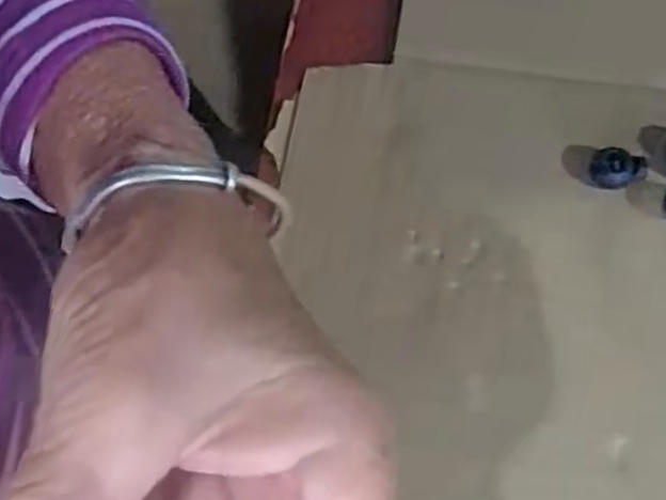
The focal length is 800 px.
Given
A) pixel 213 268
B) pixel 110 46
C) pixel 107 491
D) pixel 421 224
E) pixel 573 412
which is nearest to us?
pixel 107 491

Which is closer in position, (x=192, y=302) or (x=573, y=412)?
(x=192, y=302)

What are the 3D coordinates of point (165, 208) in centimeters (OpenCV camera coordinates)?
(-3.6, -0.9, 17.2)

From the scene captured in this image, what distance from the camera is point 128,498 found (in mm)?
147

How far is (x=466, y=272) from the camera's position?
0.943 ft

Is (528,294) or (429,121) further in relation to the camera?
(429,121)

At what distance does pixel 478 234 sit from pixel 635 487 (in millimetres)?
100

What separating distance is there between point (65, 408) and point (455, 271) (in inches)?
6.71

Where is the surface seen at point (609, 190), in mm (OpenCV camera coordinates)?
(103, -22, 295)

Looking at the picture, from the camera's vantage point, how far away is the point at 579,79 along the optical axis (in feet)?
1.04

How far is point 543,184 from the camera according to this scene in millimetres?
301

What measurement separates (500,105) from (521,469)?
139mm

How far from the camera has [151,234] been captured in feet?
0.55

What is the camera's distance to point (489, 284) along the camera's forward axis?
284mm

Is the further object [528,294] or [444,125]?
[444,125]

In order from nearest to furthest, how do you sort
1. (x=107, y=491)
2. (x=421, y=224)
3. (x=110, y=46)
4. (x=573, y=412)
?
(x=107, y=491) < (x=110, y=46) < (x=573, y=412) < (x=421, y=224)

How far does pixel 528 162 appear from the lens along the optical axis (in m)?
0.30

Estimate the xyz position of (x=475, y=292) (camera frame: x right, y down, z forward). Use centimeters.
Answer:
(5.1, 1.5, 28.4)

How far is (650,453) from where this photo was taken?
0.856ft

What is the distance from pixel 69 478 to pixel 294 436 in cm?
4.1

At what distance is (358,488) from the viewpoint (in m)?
0.15

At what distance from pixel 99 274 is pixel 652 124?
0.752 feet

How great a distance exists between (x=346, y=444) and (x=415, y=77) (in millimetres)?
206
